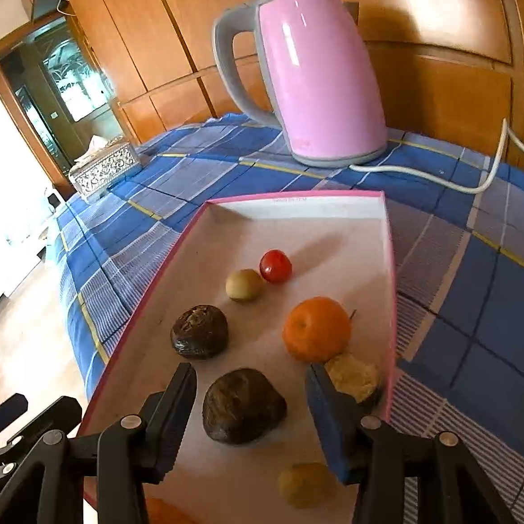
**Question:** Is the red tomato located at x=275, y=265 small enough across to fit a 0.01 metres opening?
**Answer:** No

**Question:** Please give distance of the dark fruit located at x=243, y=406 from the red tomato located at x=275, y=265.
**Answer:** 0.112 metres

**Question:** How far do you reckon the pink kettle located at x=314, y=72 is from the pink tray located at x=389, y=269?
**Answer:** 0.242 metres

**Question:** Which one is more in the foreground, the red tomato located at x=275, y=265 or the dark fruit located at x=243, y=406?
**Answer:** The dark fruit

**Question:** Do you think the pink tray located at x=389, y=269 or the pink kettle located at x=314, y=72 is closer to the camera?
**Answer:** The pink tray

